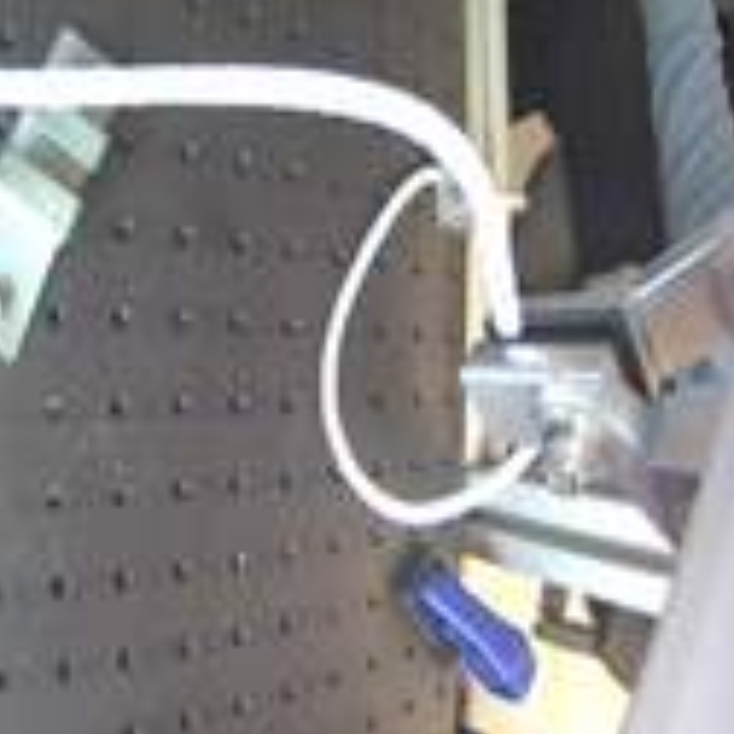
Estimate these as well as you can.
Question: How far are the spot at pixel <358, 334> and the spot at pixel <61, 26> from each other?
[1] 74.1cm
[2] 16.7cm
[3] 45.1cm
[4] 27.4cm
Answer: [2]

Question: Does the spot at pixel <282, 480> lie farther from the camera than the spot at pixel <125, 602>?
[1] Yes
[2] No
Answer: [1]

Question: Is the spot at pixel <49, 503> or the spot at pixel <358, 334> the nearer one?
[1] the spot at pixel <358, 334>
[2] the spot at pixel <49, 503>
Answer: [2]

